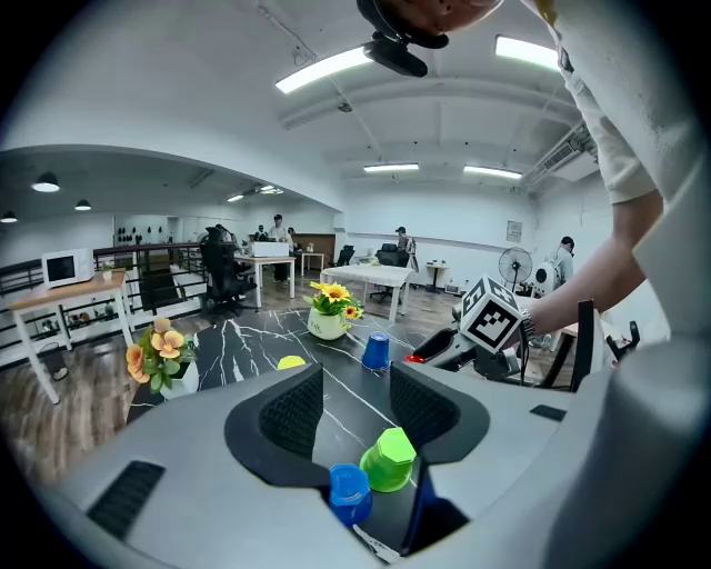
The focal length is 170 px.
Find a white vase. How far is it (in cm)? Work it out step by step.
Position in the image: (324, 327)
Endpoints: (308, 320), (344, 331)
Apparent size = sqrt((344 - 308)^2 + (331 - 320)^2) = 38 px
True size: about 11.9 cm
Depth = focal length * true size / apparent size = 170 * 11.9 / 38 = 53.2 cm
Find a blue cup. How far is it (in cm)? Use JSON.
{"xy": [376, 358], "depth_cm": 38.6}
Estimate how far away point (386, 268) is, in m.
2.374
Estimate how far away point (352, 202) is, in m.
5.168
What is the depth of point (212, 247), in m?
1.537
